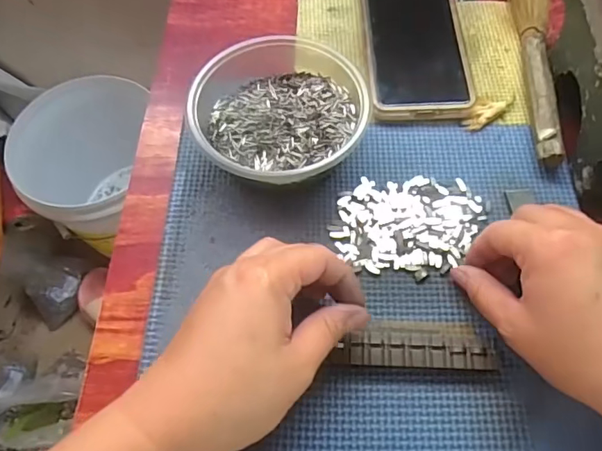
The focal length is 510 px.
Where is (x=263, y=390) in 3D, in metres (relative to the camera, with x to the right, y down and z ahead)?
(-0.016, 0.071, 0.218)

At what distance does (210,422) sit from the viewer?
20.3 cm

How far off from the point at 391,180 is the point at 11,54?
0.875m

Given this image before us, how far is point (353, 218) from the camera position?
32.9cm

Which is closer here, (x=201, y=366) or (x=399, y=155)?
(x=201, y=366)

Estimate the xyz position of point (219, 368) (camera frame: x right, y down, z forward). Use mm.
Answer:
(-33, 58, 208)

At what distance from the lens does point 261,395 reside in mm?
218

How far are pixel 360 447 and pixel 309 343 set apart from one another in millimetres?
74

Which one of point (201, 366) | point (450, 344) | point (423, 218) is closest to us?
point (201, 366)

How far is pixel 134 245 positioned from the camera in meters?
0.345

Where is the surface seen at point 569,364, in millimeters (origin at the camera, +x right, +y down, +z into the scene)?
(121, 63, 224)

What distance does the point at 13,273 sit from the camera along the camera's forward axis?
0.937m

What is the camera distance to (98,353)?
0.306 m

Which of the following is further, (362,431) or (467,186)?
(467,186)

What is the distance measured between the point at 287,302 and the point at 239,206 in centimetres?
12.6

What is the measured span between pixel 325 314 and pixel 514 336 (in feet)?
0.312

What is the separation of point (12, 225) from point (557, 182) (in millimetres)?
879

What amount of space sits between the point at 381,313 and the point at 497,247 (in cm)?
7.8

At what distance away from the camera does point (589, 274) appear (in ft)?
0.728

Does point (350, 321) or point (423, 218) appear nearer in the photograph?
point (350, 321)

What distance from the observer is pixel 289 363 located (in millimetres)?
228

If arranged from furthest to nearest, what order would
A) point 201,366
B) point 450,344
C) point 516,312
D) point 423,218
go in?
point 423,218 > point 450,344 > point 516,312 > point 201,366

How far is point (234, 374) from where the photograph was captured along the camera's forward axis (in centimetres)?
21.0
